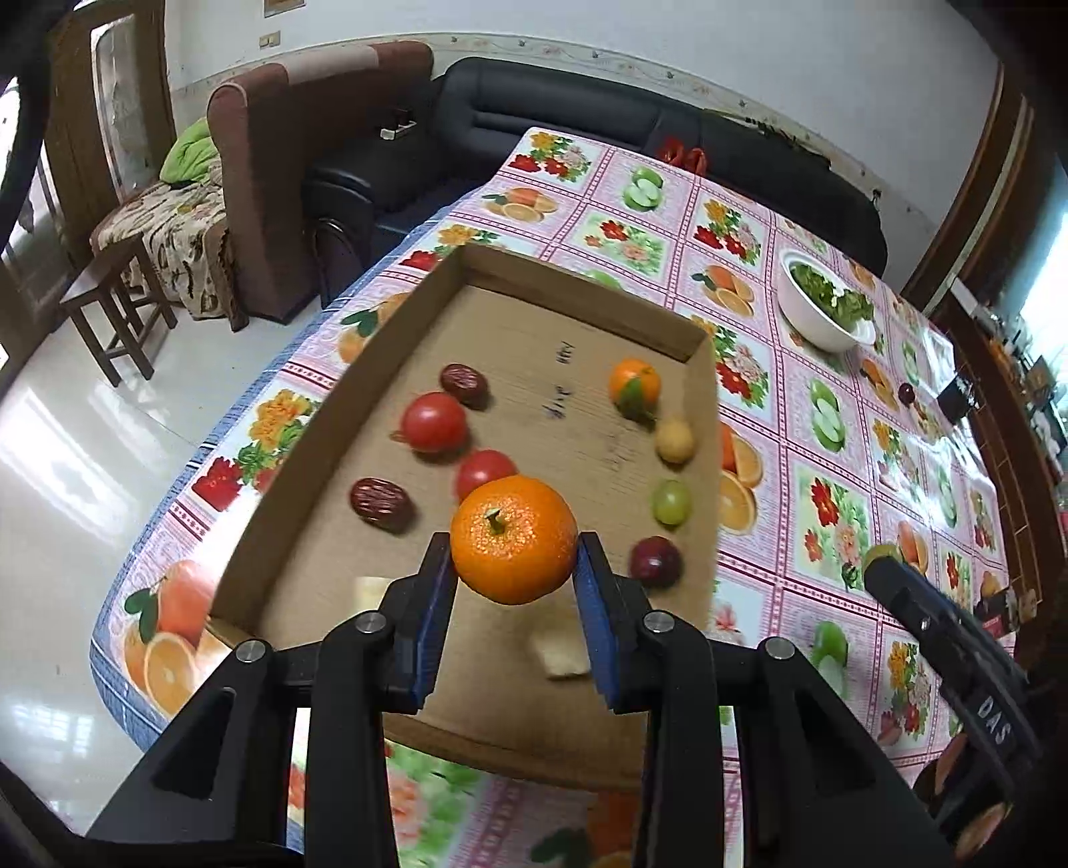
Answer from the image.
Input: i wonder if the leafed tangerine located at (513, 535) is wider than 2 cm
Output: Yes.
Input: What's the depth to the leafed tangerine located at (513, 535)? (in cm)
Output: 10.3 cm.
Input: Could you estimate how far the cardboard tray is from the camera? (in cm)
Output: 29.6 cm.
